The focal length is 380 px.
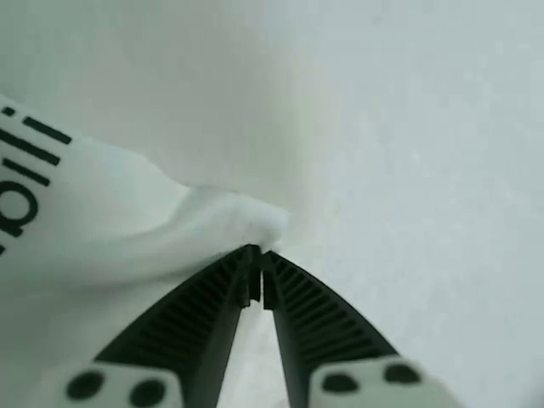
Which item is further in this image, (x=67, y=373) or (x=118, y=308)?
(x=118, y=308)

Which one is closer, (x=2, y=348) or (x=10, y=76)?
(x=10, y=76)

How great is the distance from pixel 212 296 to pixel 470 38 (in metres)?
0.10

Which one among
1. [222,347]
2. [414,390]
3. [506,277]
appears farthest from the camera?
[506,277]

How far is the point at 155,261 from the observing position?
0.401 feet

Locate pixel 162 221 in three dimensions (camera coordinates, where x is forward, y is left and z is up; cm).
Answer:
(11.9, 3.6, -0.5)

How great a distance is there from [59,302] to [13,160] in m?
0.05

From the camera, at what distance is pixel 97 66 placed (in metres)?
0.11

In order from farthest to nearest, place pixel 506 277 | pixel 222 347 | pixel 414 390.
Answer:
1. pixel 506 277
2. pixel 222 347
3. pixel 414 390

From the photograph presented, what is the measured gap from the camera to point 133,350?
85mm

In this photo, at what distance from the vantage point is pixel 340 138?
114 millimetres

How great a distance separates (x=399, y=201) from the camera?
120mm

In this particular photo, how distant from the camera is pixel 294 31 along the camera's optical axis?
0.344 ft

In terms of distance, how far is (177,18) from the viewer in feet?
0.34

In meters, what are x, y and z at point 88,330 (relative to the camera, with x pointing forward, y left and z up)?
(0.132, 0.066, -0.043)

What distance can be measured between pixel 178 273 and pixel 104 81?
0.06 meters

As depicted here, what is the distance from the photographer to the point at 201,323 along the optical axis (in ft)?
0.31

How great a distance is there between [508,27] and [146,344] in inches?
4.90

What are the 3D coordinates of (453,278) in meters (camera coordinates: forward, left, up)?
(0.128, -0.058, -0.025)

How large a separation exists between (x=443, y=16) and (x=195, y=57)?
0.225 feet

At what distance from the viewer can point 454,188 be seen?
11.9cm

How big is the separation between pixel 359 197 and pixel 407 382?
0.191 feet
